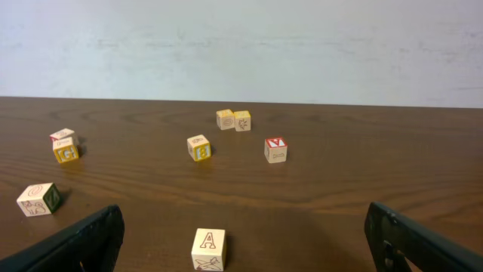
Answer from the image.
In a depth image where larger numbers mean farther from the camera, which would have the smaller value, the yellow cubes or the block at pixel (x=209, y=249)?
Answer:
the block
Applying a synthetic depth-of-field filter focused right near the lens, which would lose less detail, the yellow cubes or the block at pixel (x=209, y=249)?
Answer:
the block
